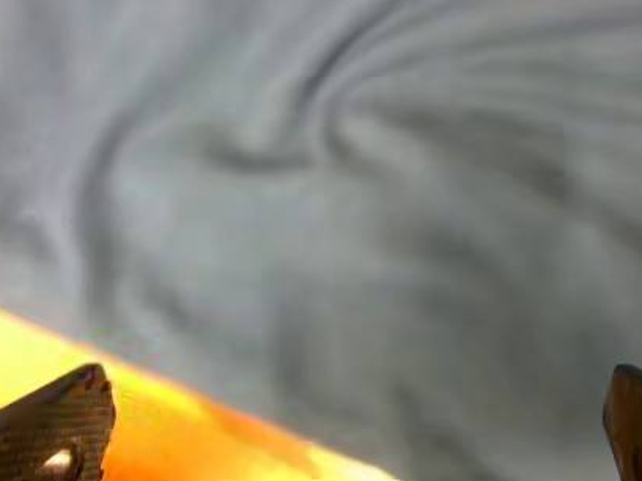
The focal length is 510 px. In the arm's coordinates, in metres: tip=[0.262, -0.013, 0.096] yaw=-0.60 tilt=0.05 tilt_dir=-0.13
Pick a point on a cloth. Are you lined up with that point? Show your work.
Cloth: at (391, 170)
Going straight down, the gripper lands at: (348, 177)
Offset right in the image ≈ 0.016 m
Offset up in the image ≈ 0.003 m
Image right, in the arm's axes = (cos(yaw), sin(yaw)) = (cos(-0.60), sin(-0.60)) = (0.825, -0.565)
Image up, in the arm's axes = (-sin(yaw), cos(yaw)) = (0.565, 0.825)
Move = offset right * image right + offset up * image up = 0.016 * (0.825, -0.565) + 0.003 * (0.565, 0.825) = (0.015, -0.007) m
Goal = tip + move = (0.262, -0.013) + (0.015, -0.007) = (0.277, -0.020) m
Length of the move = sqrt(0.015^2 + (-0.007)^2) = 0.017 m
Lined up (within 0.02 m)? 0.017 < 0.02, so yes
